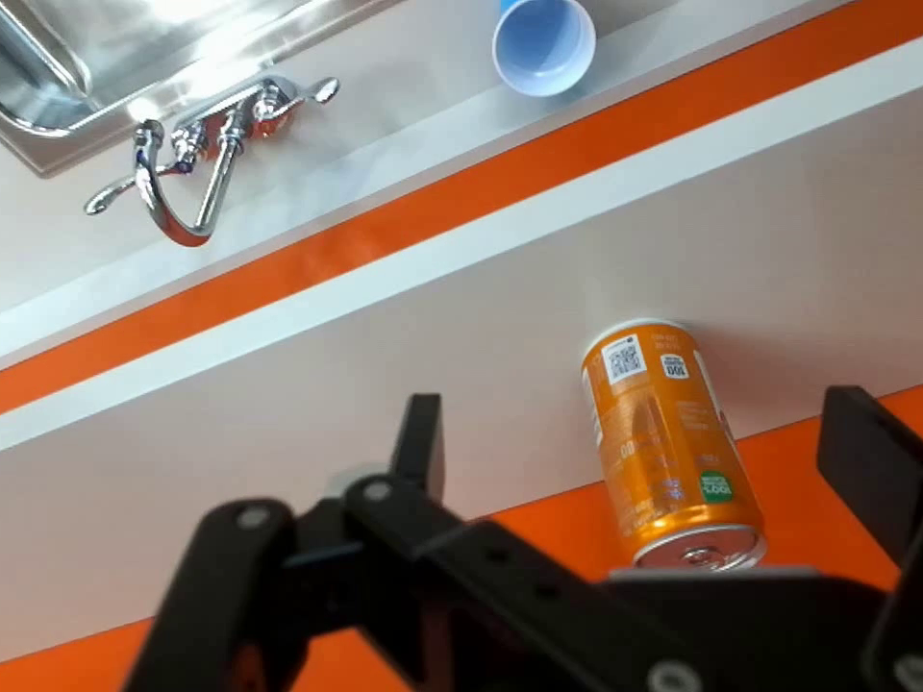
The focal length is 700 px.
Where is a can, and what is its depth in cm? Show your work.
Location: (687, 510)
Opposite edges: (602, 476), (728, 428)
Size in the image = √((728 - 602)² + (476 - 428)²) = 135 px
Actual size ≈ 5.8 cm
Depth = focal length × actual size / size in the image = 700 × 5.8 / 135 = 30.1 cm
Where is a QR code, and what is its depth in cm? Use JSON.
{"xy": [623, 354], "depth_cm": 31.8}
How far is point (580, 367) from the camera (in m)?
0.345
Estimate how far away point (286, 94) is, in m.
0.740
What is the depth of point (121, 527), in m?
0.411
